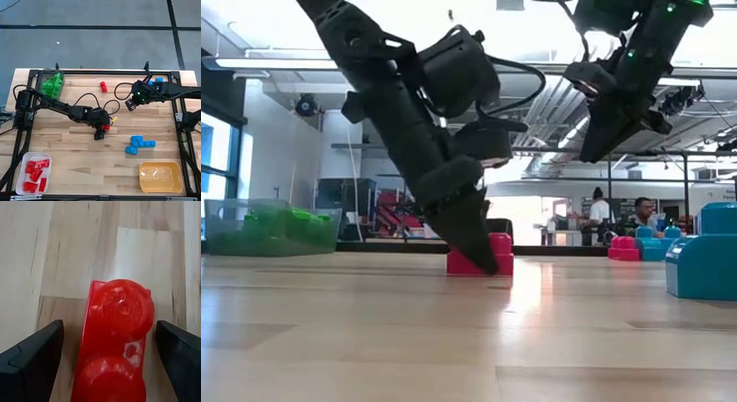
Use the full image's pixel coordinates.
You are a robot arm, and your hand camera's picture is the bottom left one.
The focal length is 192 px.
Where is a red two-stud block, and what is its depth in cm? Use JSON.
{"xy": [117, 336], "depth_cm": 8.0}
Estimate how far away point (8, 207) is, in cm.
12.4
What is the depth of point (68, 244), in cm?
12.0
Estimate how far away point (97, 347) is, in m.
0.08
